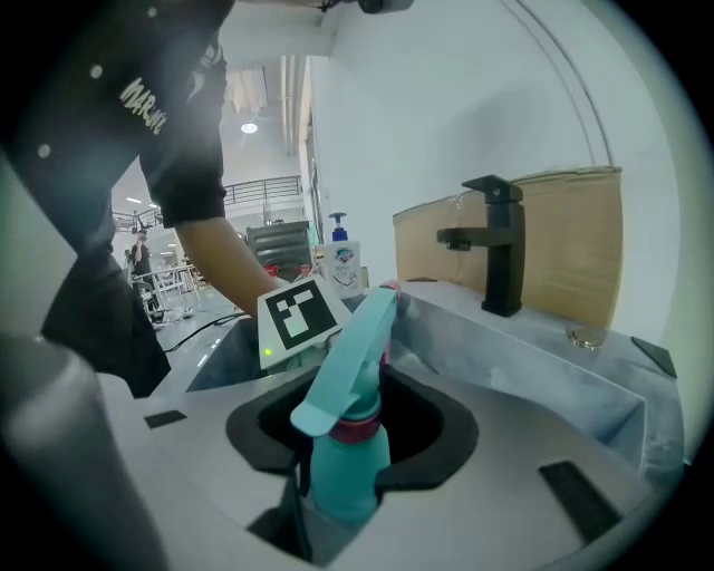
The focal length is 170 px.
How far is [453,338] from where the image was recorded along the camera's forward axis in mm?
232

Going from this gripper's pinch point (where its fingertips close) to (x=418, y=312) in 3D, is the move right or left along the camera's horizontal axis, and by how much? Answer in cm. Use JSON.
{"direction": "right", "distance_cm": 13.3}

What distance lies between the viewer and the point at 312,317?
0.150 m

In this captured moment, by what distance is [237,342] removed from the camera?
26.2cm

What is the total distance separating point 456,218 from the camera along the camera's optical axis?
0.346 metres

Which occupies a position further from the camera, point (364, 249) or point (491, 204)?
point (364, 249)

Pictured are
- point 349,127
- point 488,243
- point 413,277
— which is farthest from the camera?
point 349,127

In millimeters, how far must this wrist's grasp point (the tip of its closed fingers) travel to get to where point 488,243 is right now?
171

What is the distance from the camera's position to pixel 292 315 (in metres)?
0.146

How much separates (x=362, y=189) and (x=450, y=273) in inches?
28.09

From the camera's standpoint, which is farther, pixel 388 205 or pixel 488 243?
pixel 388 205

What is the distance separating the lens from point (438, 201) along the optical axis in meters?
0.393

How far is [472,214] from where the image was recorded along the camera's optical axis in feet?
0.989

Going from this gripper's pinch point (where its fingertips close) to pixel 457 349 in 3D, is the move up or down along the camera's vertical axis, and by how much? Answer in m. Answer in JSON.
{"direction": "down", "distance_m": 0.051}

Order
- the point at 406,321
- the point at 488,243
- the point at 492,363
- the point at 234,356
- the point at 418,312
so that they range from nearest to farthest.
the point at 488,243 → the point at 492,363 → the point at 234,356 → the point at 418,312 → the point at 406,321

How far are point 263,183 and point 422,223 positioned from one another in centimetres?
555.8

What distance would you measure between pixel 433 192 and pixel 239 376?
61.7 centimetres

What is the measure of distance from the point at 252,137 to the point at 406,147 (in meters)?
5.850

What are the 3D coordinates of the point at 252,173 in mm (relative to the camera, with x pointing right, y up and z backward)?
(-2929, 3156, -3944)

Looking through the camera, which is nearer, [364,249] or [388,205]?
[388,205]

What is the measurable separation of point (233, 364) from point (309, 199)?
5207 mm

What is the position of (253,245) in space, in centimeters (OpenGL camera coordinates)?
(-79.1, 28.7, -120.3)

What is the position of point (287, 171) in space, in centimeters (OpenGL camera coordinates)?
(-199.2, 332.8, -431.5)

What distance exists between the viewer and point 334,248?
1.072 ft

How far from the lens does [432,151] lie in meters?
0.373

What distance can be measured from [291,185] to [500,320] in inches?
230.17

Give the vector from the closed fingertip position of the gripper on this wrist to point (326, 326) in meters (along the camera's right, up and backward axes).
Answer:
(-0.018, 0.013, -0.043)
